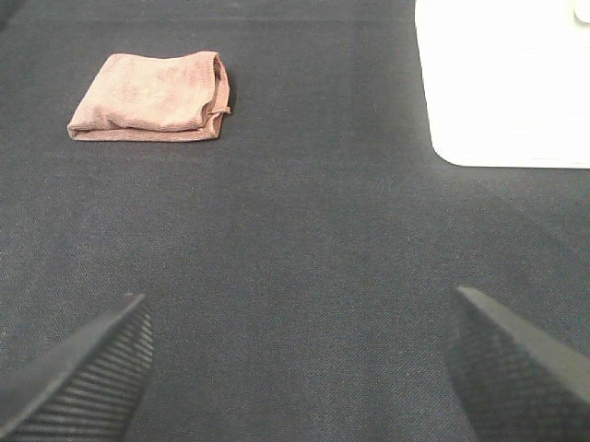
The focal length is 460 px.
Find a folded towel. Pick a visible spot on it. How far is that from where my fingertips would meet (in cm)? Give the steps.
Where the fingertips would meet: at (295, 324), depth ~ 12.0 cm
Folded towel: at (149, 97), depth ~ 53.1 cm
Forward = object depth - fingertip depth = 53.1 - 12.0 = 41.1 cm
Right of the fingertips ~ -16.7 cm
Down from the fingertips ~ -15.5 cm
Total distance = sqrt(forward**2 + right**2 + down**2) = sqrt(41.1**2 + (-16.7)**2 + (-15.5)**2) = 47.0 cm
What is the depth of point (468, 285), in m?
0.389
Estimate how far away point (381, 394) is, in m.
0.338
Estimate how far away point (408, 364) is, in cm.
35.0
